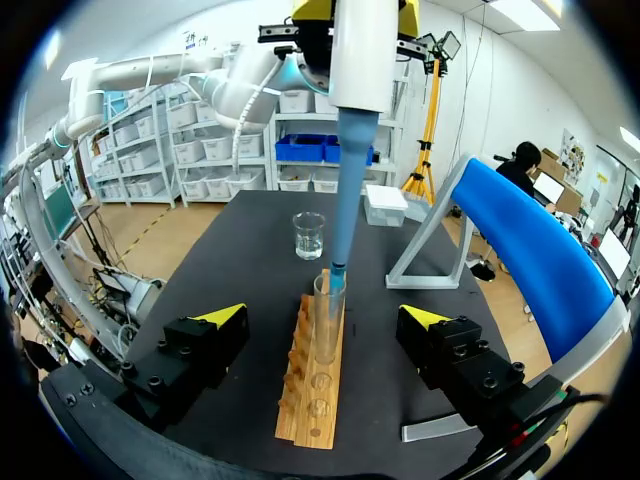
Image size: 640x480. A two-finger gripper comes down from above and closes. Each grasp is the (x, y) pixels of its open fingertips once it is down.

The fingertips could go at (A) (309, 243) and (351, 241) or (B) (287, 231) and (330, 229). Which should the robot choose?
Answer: B

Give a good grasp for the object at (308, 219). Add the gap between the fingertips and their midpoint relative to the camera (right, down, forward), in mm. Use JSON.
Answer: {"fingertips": [[289, 233], [329, 232]], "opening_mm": 84, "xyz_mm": [-31, -1, 434]}

